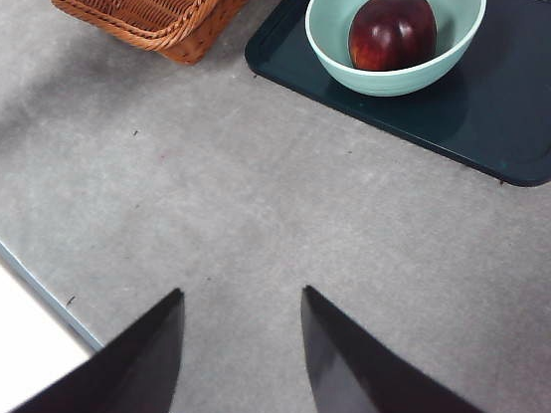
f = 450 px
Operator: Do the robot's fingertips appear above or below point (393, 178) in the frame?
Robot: below
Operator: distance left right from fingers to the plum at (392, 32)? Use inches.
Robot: 4.1 in right
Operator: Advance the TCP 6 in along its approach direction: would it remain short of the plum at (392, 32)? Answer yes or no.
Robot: yes
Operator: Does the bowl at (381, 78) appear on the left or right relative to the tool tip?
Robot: right
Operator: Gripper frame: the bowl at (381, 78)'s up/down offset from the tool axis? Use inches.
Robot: 1.4 in up
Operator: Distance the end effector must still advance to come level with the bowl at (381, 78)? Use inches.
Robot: 7.9 in
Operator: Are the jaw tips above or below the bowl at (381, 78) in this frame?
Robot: below
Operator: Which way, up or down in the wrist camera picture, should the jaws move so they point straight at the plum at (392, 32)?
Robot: up
